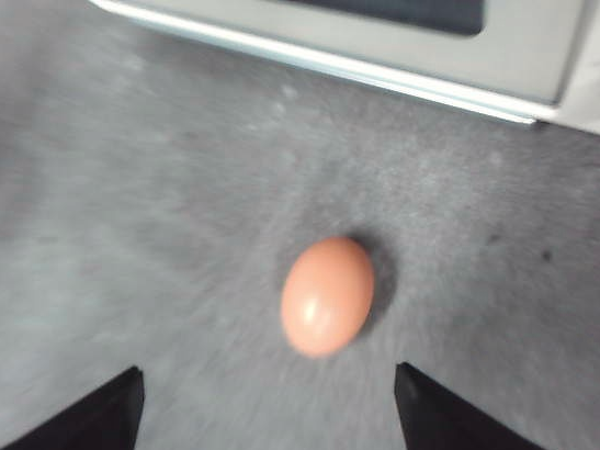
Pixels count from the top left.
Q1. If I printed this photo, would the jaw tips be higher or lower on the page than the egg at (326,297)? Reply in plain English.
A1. In the photo, the jaw tips appear lower than the egg at (326,297).

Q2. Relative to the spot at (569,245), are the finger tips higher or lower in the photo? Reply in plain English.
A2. The finger tips are lower in the photo.

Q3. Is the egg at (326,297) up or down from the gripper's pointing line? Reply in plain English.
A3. To aim directly at the egg at (326,297), the end effector must shift, in its own frame, down.

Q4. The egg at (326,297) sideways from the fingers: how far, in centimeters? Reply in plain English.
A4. Measured sideways from the fingers, the position of the egg at (326,297) is 2.6 cm to the right.

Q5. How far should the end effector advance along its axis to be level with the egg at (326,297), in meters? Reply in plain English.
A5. Along the tool axis, the egg at (326,297) sits beyond the tool tip by 0.105 m.

